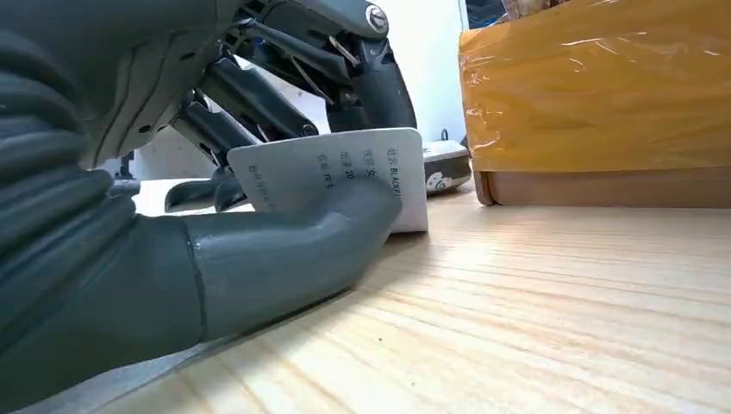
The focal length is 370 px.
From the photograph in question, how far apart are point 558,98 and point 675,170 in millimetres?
42

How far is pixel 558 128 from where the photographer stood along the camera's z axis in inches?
5.13

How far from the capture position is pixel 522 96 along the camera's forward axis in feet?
0.446

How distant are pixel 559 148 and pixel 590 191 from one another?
0.019 m

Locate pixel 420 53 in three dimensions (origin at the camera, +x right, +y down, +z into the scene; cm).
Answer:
(5.7, -18.5, 43.7)

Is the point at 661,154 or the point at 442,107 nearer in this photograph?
the point at 661,154

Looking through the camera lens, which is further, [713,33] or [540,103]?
[540,103]

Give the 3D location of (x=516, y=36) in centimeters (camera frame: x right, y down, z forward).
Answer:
(5.2, -6.2, 13.2)

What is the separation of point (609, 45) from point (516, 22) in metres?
0.033

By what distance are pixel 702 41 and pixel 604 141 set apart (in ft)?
0.112

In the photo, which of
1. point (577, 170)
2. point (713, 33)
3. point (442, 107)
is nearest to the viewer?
point (713, 33)

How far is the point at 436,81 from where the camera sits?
0.452 metres

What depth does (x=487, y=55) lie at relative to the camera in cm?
14.2

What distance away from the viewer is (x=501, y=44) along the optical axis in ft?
0.449

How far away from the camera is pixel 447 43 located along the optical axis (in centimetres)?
46.4

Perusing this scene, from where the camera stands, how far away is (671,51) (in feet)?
0.334

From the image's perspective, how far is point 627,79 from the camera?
0.111 meters

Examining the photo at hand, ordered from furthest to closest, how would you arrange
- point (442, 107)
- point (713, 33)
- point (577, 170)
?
point (442, 107) → point (577, 170) → point (713, 33)

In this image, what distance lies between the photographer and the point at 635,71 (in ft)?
0.358

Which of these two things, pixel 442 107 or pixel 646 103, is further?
pixel 442 107

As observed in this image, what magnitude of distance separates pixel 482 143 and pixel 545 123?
2.7cm

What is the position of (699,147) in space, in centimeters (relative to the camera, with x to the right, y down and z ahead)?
(9.3, -1.7, 10.3)

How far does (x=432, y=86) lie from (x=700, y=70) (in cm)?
36.7
